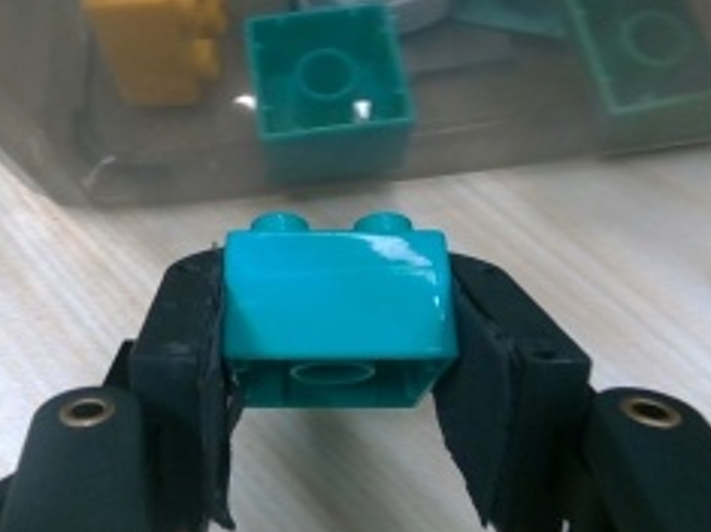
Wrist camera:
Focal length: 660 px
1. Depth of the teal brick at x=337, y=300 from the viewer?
It's 8.5 centimeters away.
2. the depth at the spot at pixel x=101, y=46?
Its depth is about 13.8 centimeters.
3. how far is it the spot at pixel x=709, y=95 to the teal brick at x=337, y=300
It's about 10.5 centimeters.
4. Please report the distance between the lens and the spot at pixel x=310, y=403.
The camera is 9.8 centimeters from the spot at pixel x=310, y=403.
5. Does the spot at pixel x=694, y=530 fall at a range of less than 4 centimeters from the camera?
no
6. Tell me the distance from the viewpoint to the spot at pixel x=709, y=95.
Estimated at 14.6 centimeters.
